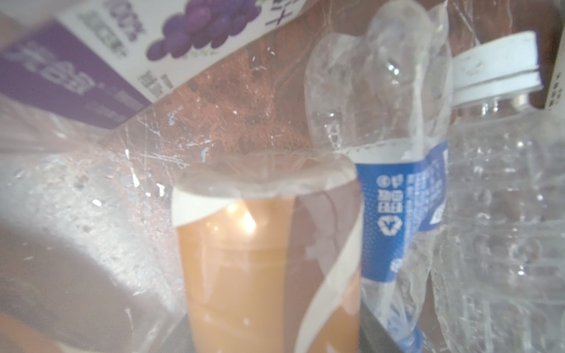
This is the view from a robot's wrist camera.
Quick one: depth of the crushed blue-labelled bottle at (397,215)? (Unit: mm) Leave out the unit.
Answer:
67
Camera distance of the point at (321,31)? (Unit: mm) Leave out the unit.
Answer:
111
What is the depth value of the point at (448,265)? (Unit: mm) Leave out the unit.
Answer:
110
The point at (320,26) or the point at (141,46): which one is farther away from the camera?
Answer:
point at (320,26)
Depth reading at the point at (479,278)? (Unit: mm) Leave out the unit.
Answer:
100
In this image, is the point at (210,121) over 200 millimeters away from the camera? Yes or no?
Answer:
No
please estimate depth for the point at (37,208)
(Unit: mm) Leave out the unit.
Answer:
80
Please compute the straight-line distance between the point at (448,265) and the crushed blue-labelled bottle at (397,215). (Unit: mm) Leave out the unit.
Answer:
74
